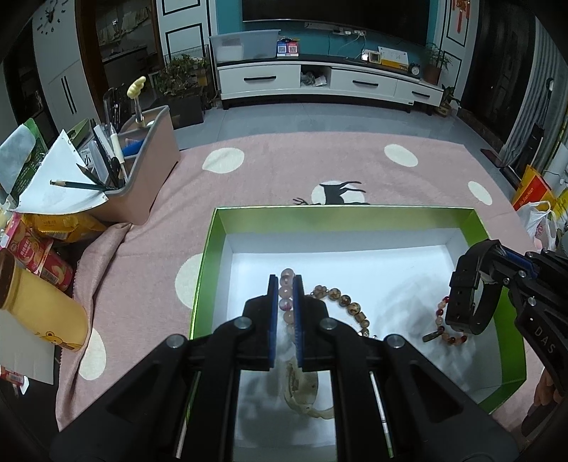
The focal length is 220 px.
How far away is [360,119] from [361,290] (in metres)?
1.582

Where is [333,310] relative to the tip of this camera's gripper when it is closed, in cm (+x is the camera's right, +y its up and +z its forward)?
(4.8, -4.6, 6.2)

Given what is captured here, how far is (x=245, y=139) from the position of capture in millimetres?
370

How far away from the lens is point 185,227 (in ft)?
0.840

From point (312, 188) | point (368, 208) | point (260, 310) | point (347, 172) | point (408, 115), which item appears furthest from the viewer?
point (408, 115)

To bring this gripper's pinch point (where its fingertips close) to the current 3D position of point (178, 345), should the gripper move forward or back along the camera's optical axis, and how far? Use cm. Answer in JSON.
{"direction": "back", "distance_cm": 7.1}

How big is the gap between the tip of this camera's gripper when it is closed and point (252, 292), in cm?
8.6

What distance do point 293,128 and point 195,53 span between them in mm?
1128

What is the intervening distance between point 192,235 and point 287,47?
167.2 centimetres

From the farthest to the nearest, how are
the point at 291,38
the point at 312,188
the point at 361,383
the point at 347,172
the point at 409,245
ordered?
the point at 291,38
the point at 347,172
the point at 312,188
the point at 409,245
the point at 361,383

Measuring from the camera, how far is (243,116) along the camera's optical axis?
4.685 feet

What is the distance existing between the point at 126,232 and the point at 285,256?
0.732 feet

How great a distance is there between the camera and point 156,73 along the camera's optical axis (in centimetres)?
232.0

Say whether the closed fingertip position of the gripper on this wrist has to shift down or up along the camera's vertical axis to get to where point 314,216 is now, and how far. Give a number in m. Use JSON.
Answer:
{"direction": "up", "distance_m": 0.042}

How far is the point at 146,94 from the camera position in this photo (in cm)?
228.3

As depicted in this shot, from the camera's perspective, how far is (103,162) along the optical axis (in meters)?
0.216

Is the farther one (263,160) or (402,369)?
(263,160)

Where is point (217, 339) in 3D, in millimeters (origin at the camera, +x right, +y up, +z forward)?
(-22, -39, 64)

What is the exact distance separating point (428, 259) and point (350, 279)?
0.360ft

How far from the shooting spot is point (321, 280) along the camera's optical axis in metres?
0.212

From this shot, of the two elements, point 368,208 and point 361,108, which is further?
point 361,108

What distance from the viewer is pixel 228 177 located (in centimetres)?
31.4

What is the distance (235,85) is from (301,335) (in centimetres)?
171.1

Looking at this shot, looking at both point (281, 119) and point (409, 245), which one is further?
point (281, 119)

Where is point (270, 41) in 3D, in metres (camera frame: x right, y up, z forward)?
(-0.095, 1.297, 1.131)

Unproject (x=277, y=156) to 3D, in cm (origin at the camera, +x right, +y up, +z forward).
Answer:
(-1.0, 11.2, 34.4)

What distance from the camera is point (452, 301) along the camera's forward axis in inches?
3.77
